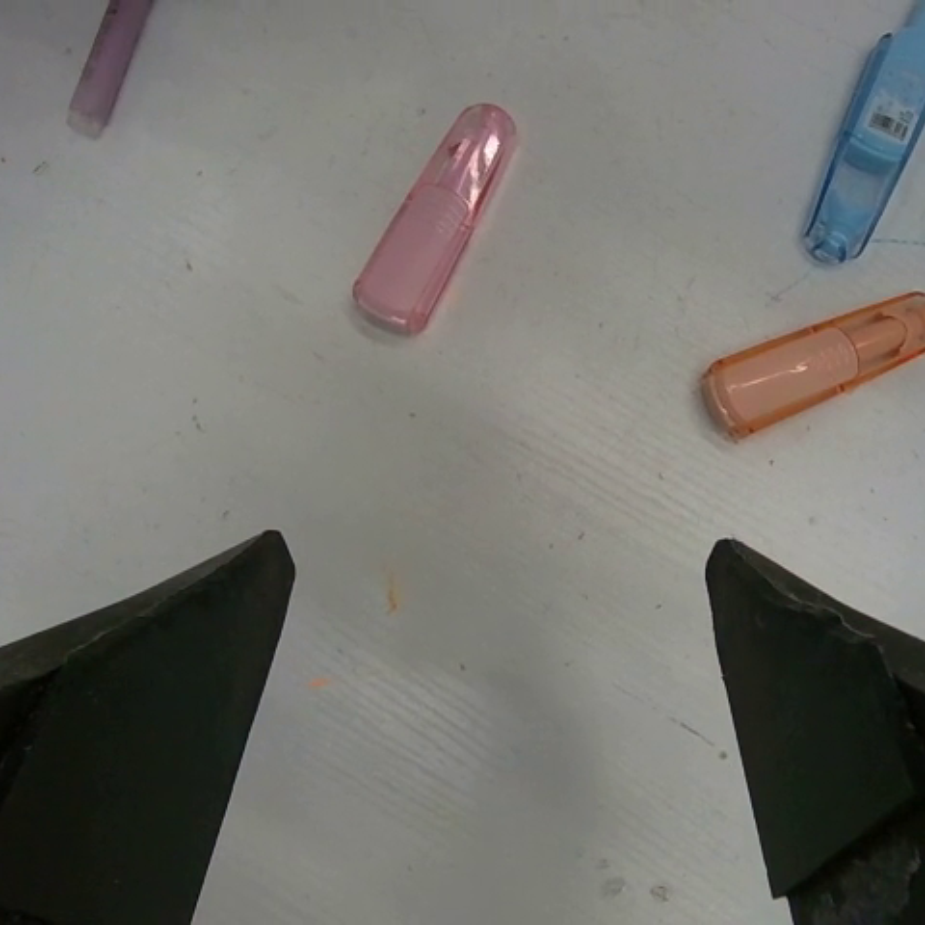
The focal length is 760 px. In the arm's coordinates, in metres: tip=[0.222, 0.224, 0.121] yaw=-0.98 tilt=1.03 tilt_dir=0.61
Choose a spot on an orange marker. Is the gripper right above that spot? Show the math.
Orange marker: at (773, 380)
Spot straight below the gripper: (517, 568)
Gap right in the image ≈ 0.083 m
Gap up in the image ≈ 0.061 m
Image right, in the arm's axes = (cos(yaw), sin(yaw)) = (cos(-0.98), sin(-0.98)) = (0.557, -0.830)
Image up, in the arm's axes = (-sin(yaw), cos(yaw)) = (0.830, 0.557)
Move = gap right * image right + gap up * image up = 0.083 * (0.557, -0.830) + 0.061 * (0.830, 0.557) = (0.097, -0.035) m
Target = tip + move = (0.222, 0.224) + (0.097, -0.035) = (0.319, 0.189) m
Length of the move = sqrt(0.097^2 + (-0.035)^2) = 0.103 m
Lined up (within 0.02 m)? 0.103 >= 0.02, so no
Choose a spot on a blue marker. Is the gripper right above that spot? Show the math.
Blue marker: at (902, 78)
Spot straight below the gripper: (517, 568)
Gap right in the image ≈ 0.131 m
Gap up in the image ≈ 0.167 m
Image right, in the arm's axes = (cos(yaw), sin(yaw)) = (cos(-0.98), sin(-0.98)) = (0.557, -0.830)
Image up, in the arm's axes = (-sin(yaw), cos(yaw)) = (0.830, 0.557)
Move = gap right * image right + gap up * image up = 0.131 * (0.557, -0.830) + 0.167 * (0.830, 0.557) = (0.212, -0.016) m
Target = tip + move = (0.222, 0.224) + (0.212, -0.016) = (0.434, 0.208) m
Length of the move = sqrt(0.212^2 + (-0.016)^2) = 0.213 m
Lined up (within 0.02 m)? 0.213 >= 0.02, so no
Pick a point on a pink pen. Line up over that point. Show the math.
Pink pen: at (397, 290)
Spot straight below the gripper: (517, 568)
Gap right in the image ≈ -0.040 m
Gap up in the image ≈ 0.091 m
Image right, in the arm's axes = (cos(yaw), sin(yaw)) = (cos(-0.98), sin(-0.98)) = (0.557, -0.830)
Image up, in the arm's axes = (-sin(yaw), cos(yaw)) = (0.830, 0.557)
Move = gap right * image right + gap up * image up = -0.040 * (0.557, -0.830) + 0.091 * (0.830, 0.557) = (0.053, 0.084) m
Target = tip + move = (0.222, 0.224) + (0.053, 0.084) = (0.275, 0.308) m
Length of the move = sqrt(0.053^2 + 0.084^2) = 0.099 m
Lined up before the move (within 0.02 m)? 0.099 >= 0.02, so no
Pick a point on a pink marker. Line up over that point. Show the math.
Pink marker: at (85, 120)
Spot straight below the gripper: (517, 568)
Gap right in the image ≈ -0.158 m
Gap up in the image ≈ 0.159 m
Image right, in the arm's axes = (cos(yaw), sin(yaw)) = (cos(-0.98), sin(-0.98)) = (0.557, -0.830)
Image up, in the arm's axes = (-sin(yaw), cos(yaw)) = (0.830, 0.557)
Move = gap right * image right + gap up * image up = -0.158 * (0.557, -0.830) + 0.159 * (0.830, 0.557) = (0.044, 0.220) m
Target = tip + move = (0.222, 0.224) + (0.044, 0.220) = (0.266, 0.444) m
Length of the move = sqrt(0.044^2 + 0.220^2) = 0.224 m
Lined up before the move (within 0.02 m)? 0.224 >= 0.02, so no
